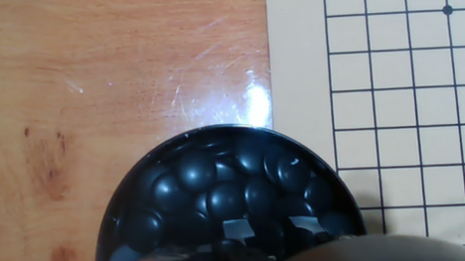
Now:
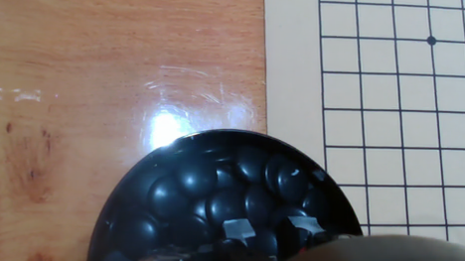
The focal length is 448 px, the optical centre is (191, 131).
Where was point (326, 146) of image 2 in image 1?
[335, 130]
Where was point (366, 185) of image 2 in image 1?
[378, 167]
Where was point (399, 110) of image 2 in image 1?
[413, 87]
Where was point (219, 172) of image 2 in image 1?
[219, 165]
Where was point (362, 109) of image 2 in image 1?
[372, 89]
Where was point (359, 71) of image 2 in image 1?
[368, 50]
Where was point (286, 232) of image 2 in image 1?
[286, 222]
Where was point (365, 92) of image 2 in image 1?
[375, 71]
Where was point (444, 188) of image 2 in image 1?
[464, 165]
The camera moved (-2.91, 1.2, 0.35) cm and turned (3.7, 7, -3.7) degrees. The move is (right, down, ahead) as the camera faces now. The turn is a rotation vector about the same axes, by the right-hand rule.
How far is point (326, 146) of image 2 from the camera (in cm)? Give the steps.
Same point in image 1: (335, 130)
Lens distortion: small
With the camera's turn undone = (335, 130) rotated by (-3.7, -7, 3.7) degrees = (276, 166)
Disparity in x = 276 - 326 = -50 px
Pixels from centre = 276 - 191 = 85 px
Depth = (focal length × move right - pixels from centre × move ahead) / disparity = (448 × (-2.91) - 85 × 0.35) / (-50) = (-1303.68 - 29.75) / (-50) = -1333.43 / (-50) = 26.7 cm
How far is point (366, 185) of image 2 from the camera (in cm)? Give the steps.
Same point in image 1: (378, 167)
Lens distortion: small
With the camera's turn undone = (378, 167) rotated by (-3.7, -7, 3.7) degrees = (314, 204)
Disparity in x = 314 - 366 = -52 px
Pixels from centre = 314 - 191 = 123 px
Depth = (focal length × move right - pixels from centre × move ahead) / disparity = (448 × (-2.91) - 123 × 0.35) / (-52) = (-1303.68 - 43.05) / (-52) = -1346.73 / (-52) = 25.9 cm
